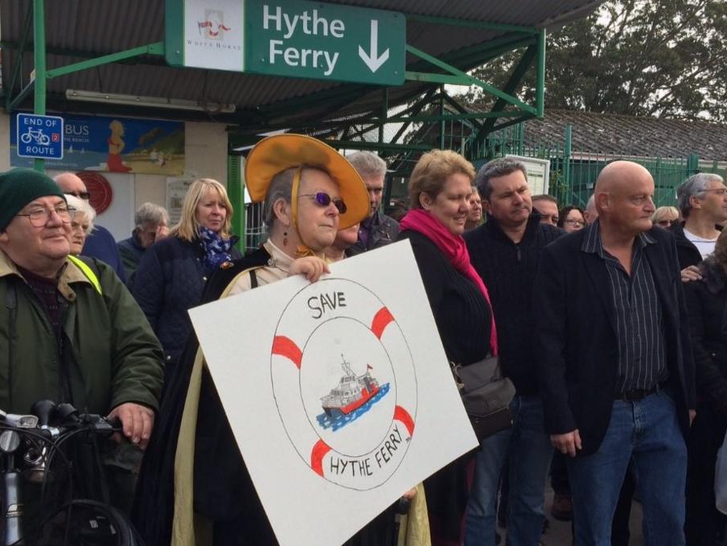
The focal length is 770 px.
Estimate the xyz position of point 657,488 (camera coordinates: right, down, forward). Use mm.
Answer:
(1255, 919, 3258)

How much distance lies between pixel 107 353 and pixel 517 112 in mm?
8498

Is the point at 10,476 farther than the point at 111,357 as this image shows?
No

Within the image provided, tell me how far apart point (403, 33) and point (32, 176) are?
22.3ft

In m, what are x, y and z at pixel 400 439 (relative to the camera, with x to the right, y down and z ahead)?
(0.10, 0.47, 2.15)

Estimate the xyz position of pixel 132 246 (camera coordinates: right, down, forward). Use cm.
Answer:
(-180, -21, 600)

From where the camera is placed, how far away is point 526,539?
3.51 meters

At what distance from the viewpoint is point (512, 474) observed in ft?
11.7

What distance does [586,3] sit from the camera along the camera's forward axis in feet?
29.7

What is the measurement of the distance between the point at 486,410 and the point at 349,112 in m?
9.93

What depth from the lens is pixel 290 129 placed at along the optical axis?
44.0ft

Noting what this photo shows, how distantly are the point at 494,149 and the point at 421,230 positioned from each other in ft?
30.1

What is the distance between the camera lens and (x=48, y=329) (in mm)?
2321

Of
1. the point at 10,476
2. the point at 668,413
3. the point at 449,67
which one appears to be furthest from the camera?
the point at 449,67

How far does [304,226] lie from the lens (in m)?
2.18

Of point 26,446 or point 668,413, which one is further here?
point 668,413

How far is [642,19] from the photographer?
29.8 m

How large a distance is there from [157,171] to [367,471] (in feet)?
35.8

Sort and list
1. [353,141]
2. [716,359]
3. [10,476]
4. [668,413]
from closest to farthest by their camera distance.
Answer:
[10,476] < [668,413] < [716,359] < [353,141]

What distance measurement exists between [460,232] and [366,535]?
4.53 feet

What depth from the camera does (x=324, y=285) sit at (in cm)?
207

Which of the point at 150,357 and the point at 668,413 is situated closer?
the point at 150,357

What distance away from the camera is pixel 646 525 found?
3.31m
